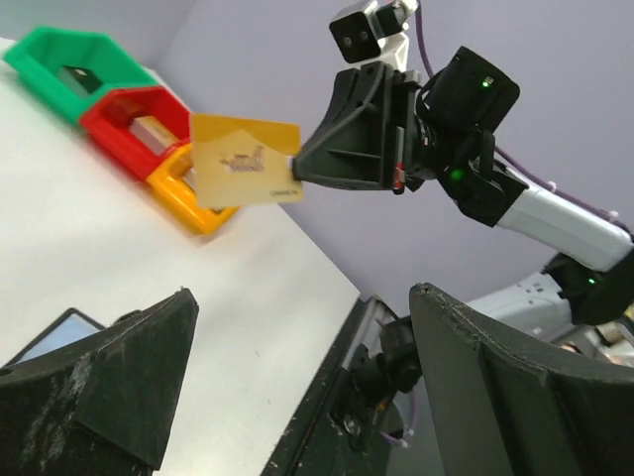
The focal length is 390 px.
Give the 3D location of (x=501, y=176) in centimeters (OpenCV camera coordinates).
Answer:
(18.5, -6.8, 39.3)

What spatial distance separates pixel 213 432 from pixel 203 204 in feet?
0.94

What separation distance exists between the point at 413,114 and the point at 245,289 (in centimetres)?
37.8

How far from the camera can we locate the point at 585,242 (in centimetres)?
44.2

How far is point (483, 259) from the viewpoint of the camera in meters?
0.82

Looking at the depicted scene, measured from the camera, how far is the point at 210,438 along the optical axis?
0.40 m

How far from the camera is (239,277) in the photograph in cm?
60.9

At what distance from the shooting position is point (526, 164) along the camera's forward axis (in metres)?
0.74

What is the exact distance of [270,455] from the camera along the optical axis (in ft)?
1.43

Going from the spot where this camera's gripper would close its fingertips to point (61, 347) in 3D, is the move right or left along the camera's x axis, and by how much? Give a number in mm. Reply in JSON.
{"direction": "left", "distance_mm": 49}

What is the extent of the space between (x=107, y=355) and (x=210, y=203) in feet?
0.51

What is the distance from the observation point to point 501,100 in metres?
0.36

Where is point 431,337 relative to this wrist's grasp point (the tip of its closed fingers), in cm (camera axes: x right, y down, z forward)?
(4.0, 1.0, -3.1)

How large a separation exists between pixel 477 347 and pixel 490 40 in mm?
789

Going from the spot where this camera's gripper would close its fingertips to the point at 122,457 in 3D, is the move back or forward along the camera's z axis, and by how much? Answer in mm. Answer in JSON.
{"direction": "back", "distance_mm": 58}

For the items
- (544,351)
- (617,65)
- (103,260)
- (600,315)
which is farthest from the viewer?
(617,65)

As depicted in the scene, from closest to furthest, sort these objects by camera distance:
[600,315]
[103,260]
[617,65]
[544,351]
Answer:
[544,351], [103,260], [600,315], [617,65]

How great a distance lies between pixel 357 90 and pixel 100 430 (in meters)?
0.29

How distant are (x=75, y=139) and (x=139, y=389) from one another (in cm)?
57.6

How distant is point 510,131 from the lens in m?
0.74

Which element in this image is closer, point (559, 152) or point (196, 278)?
point (196, 278)

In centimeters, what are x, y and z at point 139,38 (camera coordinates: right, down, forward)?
(-37.4, -42.3, 79.5)

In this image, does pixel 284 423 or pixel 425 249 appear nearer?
pixel 284 423

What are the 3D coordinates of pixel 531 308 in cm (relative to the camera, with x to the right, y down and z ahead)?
(27.4, 8.5, 49.8)

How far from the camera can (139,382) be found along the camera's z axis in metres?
0.10

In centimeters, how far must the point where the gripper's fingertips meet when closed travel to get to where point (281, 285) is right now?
53.5

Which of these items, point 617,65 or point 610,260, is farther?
point 617,65
